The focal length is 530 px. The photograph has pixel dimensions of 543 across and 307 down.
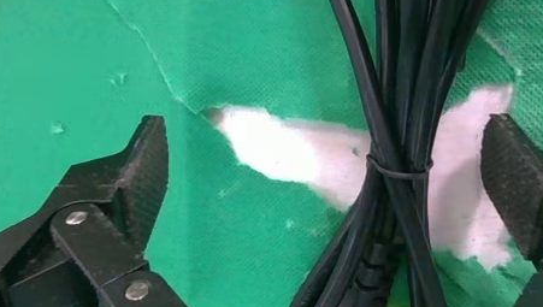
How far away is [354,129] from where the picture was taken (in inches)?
7.40

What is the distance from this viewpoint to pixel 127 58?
0.221 metres

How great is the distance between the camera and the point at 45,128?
0.247m

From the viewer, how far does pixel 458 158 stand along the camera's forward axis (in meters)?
0.175

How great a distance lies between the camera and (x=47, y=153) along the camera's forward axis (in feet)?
0.819

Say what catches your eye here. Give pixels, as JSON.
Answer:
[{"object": "power cord", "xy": [402, 76]}]

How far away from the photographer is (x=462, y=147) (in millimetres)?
174

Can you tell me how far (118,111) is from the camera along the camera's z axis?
0.748 ft

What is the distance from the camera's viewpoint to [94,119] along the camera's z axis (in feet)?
0.768

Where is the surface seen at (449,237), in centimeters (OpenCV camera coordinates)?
(6.2, 2.9, 18.2)
